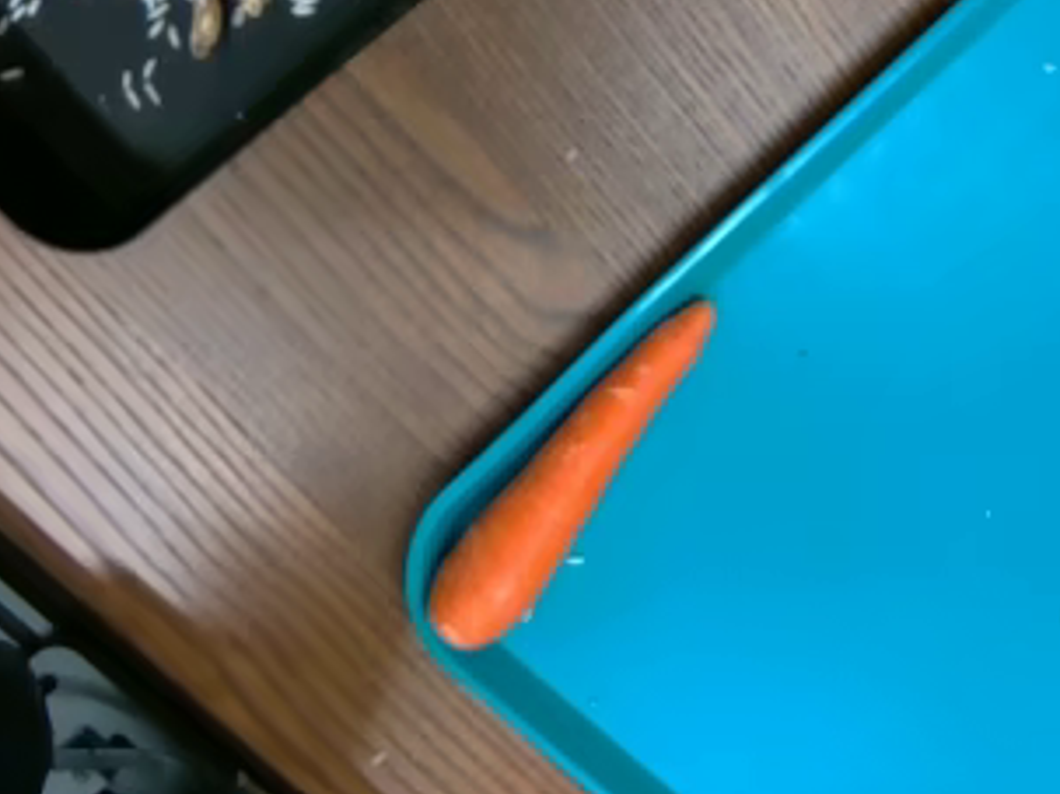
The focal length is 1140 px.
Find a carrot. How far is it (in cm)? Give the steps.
Position in the image: (495, 575)
Opposite edges: (442, 638), (712, 308)
Span in the image = √((712 − 442)² + (638 − 308)²) = 426 px
Actual span ≈ 13.6 cm
Depth = focal length × actual span / span in the image = 1140 × 13.6 / 426 = 36.4 cm
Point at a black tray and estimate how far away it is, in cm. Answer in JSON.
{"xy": [82, 162], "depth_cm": 34.1}
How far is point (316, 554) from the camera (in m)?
0.38
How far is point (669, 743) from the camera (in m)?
0.41
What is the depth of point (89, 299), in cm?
35.3
